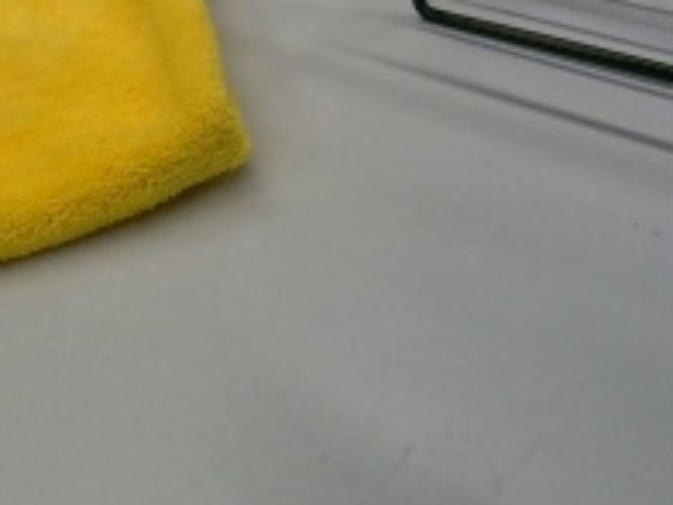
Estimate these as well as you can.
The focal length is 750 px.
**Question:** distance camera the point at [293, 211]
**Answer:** About 20.3 cm

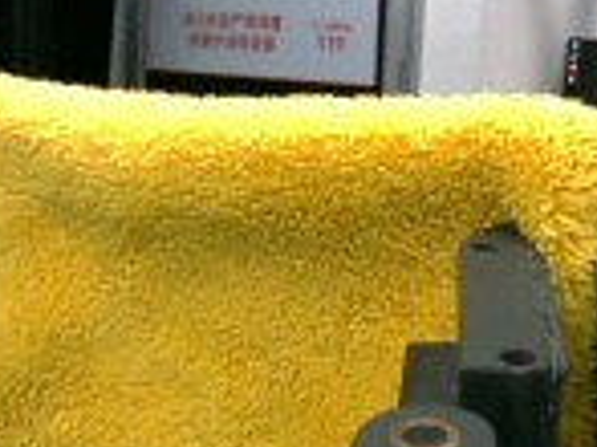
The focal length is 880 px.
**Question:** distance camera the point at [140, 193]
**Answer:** About 14.3 cm

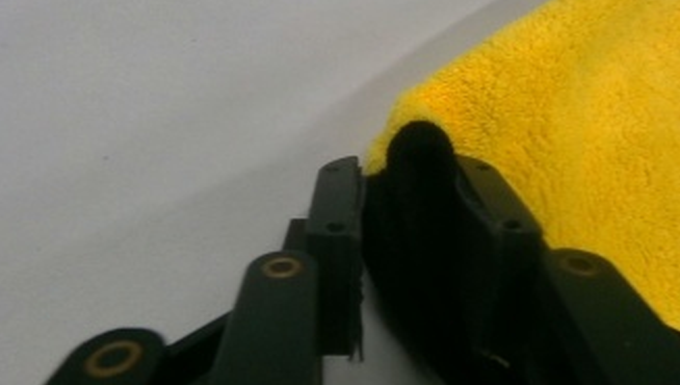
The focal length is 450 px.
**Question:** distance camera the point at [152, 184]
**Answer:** About 10.6 cm

